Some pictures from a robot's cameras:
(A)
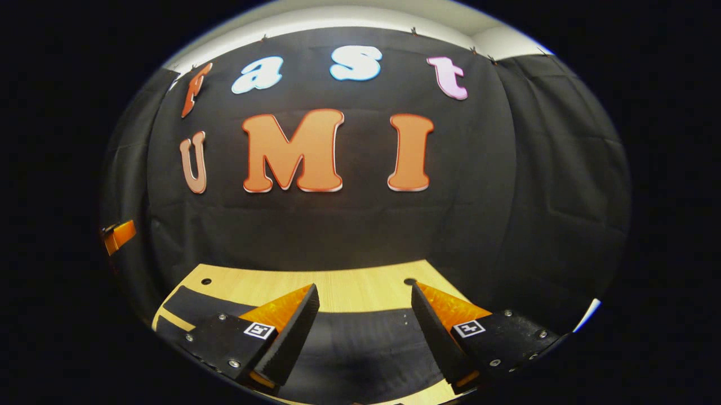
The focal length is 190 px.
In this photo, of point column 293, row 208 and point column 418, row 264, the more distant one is point column 418, row 264.
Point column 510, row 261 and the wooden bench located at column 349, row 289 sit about 80.7 centimeters from each other.
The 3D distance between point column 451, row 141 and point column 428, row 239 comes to 47.8 centimeters.
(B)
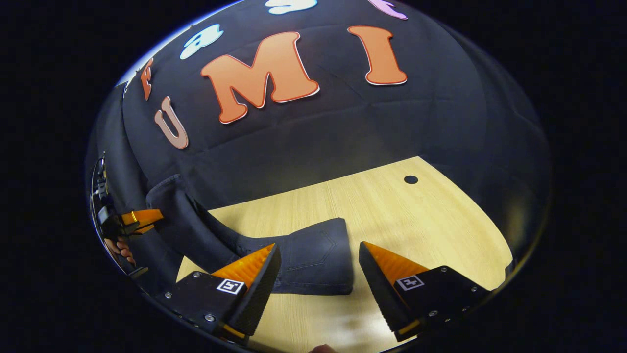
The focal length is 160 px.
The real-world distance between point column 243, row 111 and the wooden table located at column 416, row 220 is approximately 64.0 centimeters.
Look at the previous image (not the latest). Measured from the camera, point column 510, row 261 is 64.5 centimeters away.
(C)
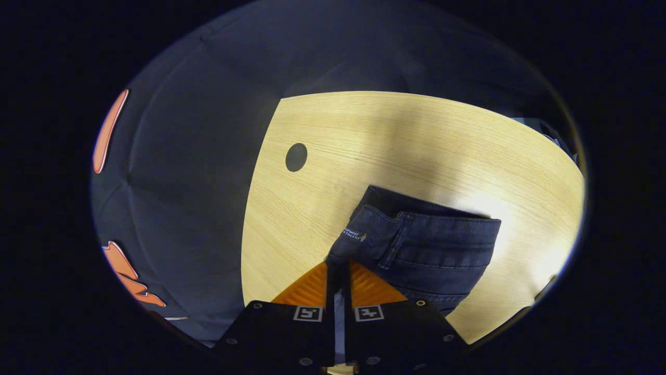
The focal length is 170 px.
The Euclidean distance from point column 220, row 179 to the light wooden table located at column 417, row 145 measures 36.5 centimeters.
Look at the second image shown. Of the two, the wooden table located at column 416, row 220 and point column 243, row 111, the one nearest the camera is the wooden table located at column 416, row 220.
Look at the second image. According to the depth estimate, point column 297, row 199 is 59.2 centimeters from the camera.
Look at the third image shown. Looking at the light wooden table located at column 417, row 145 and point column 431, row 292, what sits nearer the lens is point column 431, row 292.
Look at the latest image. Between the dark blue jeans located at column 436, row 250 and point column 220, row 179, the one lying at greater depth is point column 220, row 179.
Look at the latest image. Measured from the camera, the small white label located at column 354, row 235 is 14.1 centimeters away.
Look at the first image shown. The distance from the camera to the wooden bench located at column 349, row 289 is 59.8 centimeters.
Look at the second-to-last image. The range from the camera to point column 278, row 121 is 46.8 centimeters.
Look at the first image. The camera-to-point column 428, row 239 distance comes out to 73.2 centimeters.
